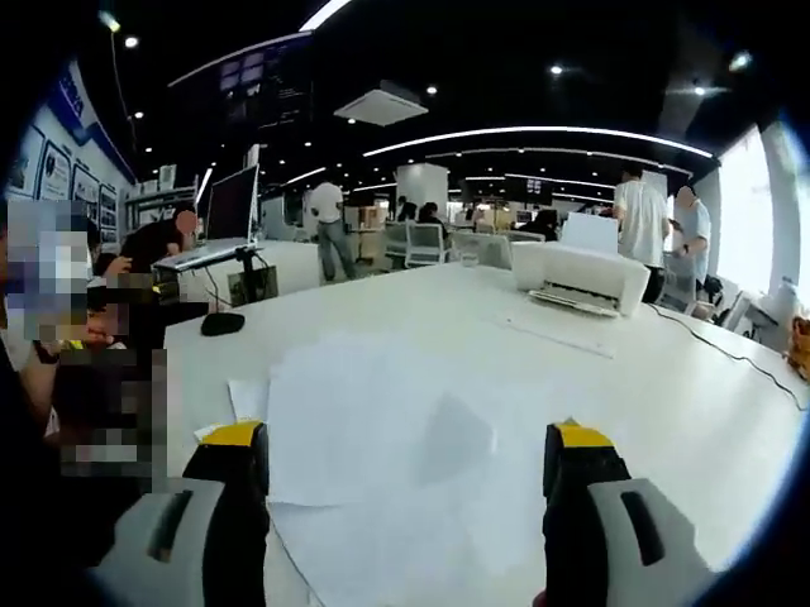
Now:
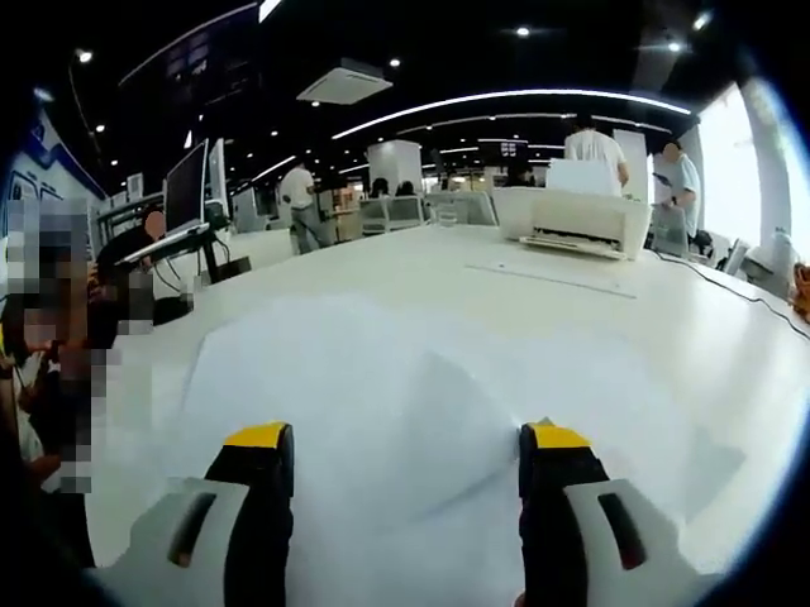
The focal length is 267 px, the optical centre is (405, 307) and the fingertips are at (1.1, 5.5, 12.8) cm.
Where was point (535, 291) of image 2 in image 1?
[531, 348]
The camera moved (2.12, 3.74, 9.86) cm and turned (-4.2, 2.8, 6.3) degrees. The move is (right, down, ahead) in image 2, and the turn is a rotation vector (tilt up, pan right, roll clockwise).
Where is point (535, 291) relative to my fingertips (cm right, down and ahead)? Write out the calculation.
In image 1: (531, 348)
Lens distortion: too large to triangulate
Depth by eye ≈ 31.7 cm
Right of the camera ≈ 16.9 cm
Down from the camera ≈ -2.1 cm
From the fingertips = (right, down, depth) - fingertips = (16.9, -2.1, 31.7) - (1.1, 5.5, 12.8) = (15.8, -7.6, 18.9) cm
Between the fingers? no
